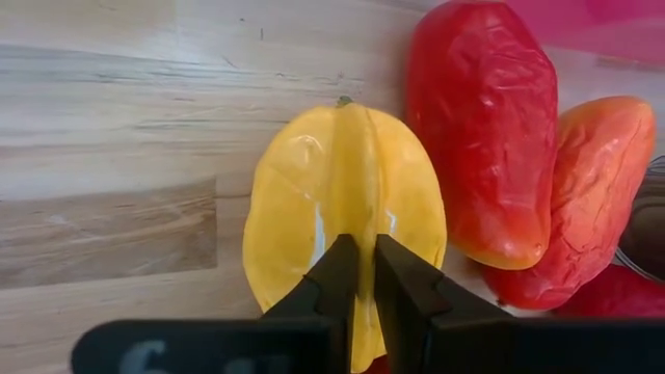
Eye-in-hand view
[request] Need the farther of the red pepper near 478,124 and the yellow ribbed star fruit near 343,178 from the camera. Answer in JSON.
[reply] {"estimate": "red pepper"}
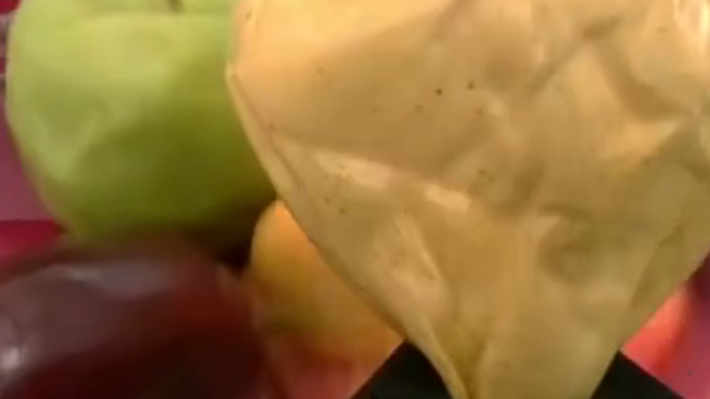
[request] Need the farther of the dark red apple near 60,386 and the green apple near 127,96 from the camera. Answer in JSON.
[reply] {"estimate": "green apple"}
